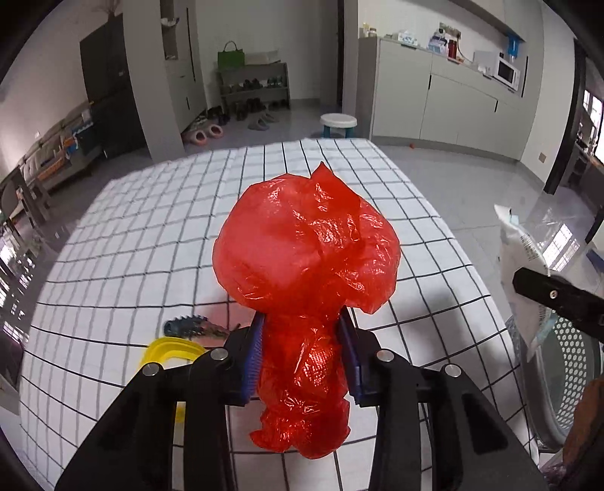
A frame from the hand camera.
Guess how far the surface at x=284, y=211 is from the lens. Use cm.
9.4 cm.
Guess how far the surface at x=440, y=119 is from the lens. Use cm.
132.5 cm.
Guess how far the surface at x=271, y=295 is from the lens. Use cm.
9.4 cm.
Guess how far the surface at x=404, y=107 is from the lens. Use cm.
126.9 cm.
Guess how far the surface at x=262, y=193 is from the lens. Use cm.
9.7 cm.
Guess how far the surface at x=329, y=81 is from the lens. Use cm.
226.9 cm.
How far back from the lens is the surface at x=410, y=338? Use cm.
18.2 cm.
